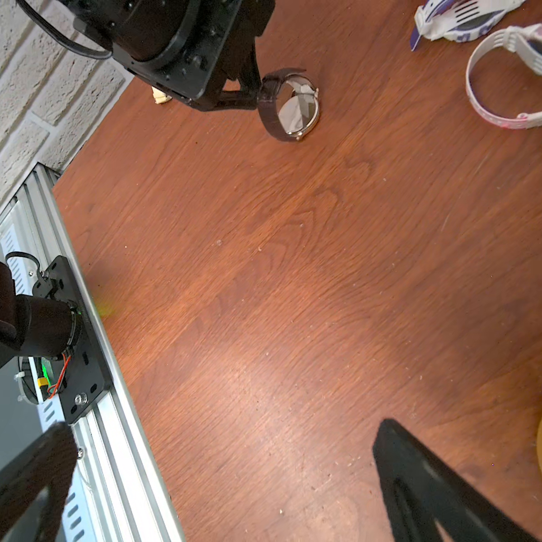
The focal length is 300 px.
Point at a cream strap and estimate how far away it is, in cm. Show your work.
Location: (510, 38)
Edge pixels: (512, 26), (534, 126)
Size in pixels = sqrt((534 - 512)^2 + (126 - 26)^2) = 102 px
True size: about 6.6 cm
Depth = focal length * true size / size in pixels = 300 * 6.6 / 102 = 19.4 cm
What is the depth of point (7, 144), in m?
0.48
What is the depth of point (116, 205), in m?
0.40
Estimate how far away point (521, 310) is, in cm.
17.9
